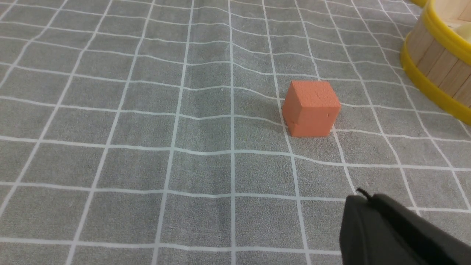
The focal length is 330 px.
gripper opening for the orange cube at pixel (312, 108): 2.0 in.
